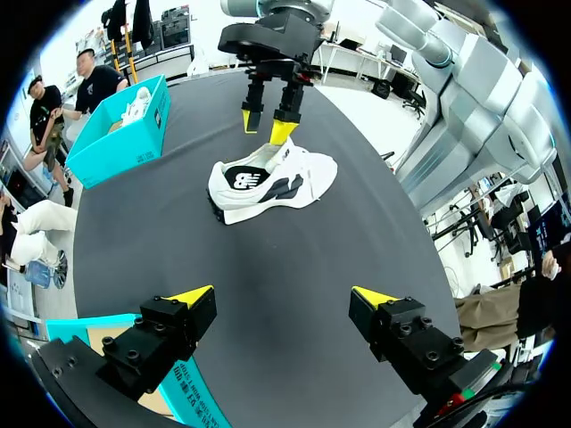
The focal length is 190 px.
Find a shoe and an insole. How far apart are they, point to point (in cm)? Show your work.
Shoe: at (278, 176), depth ≈ 32.6 cm
Insole: at (241, 177), depth ≈ 32.9 cm
Gap across the image ≈ 6.8 cm
Depth gap = 32.9 − 32.6 = 0.3 cm
Distance = √(gap across the image² + depth gap²) = √(6.8² + 0.3²) = 6.8 cm
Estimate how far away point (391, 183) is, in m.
0.495
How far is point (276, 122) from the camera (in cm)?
21.7
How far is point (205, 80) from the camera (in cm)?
66.2
